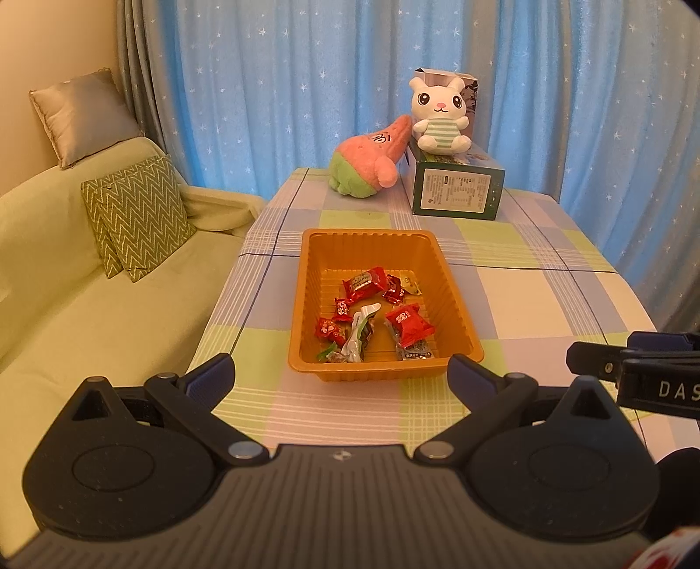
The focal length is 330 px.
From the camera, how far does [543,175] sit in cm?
85.2

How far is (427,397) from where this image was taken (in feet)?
1.188

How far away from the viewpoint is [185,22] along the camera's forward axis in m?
0.889

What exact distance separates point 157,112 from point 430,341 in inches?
57.16

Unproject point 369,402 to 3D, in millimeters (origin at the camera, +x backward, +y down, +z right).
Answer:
(-358, 146, 32)

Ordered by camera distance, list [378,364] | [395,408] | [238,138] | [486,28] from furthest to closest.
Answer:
[238,138] → [486,28] → [395,408] → [378,364]

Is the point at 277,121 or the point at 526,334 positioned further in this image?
the point at 277,121

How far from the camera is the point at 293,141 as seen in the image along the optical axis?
3.685 feet

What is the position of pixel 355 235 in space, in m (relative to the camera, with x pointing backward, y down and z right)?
(-0.521, -0.066, 0.023)

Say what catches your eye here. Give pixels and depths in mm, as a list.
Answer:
- orange tray (372, 239): 524 mm

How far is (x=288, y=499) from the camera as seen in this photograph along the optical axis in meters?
0.046

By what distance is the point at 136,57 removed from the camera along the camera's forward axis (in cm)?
100.5

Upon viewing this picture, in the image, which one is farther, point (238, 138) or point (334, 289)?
point (238, 138)

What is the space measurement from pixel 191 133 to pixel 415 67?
3.233 ft

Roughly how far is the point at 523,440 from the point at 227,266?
3.749 feet

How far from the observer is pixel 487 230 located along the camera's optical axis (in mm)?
662

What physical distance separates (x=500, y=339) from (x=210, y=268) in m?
0.966

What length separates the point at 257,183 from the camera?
133.2cm
